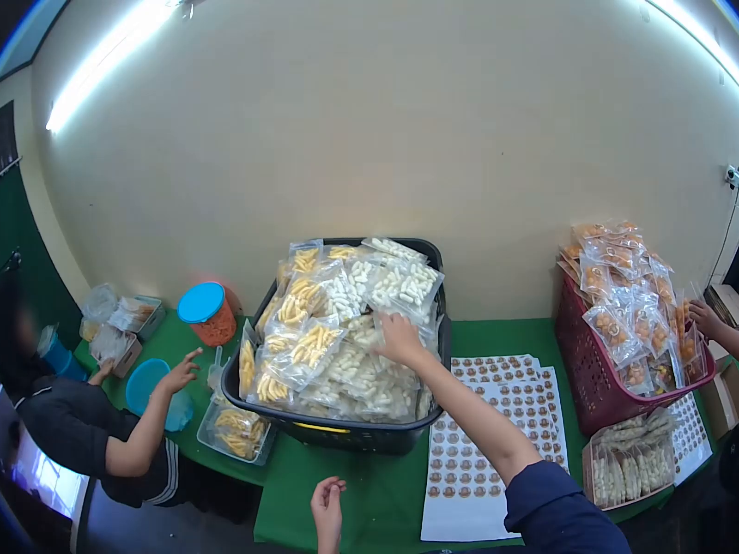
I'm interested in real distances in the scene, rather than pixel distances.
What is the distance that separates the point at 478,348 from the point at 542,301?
0.290 meters

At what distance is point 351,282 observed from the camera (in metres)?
0.668

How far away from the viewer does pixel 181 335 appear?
4.341ft

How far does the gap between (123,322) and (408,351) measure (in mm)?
1421

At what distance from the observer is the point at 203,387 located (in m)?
0.888

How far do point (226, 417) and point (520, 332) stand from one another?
3.273 feet

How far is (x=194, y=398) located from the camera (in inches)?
31.79

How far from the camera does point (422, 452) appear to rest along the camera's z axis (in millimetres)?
624

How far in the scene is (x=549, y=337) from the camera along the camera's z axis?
852 mm

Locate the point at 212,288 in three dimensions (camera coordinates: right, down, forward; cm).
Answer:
(-60.5, 4.1, 97.0)

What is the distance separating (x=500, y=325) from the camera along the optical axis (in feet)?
3.066

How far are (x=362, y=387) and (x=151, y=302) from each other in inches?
54.24

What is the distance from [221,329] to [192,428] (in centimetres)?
41.4

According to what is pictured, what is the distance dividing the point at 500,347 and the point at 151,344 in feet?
5.051

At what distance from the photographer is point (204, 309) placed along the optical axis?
0.901 m

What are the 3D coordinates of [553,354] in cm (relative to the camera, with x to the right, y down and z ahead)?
(62.5, 26.4, 79.1)

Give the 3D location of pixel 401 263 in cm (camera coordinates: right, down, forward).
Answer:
(8.0, -3.5, 70.9)

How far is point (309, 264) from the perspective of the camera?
717mm
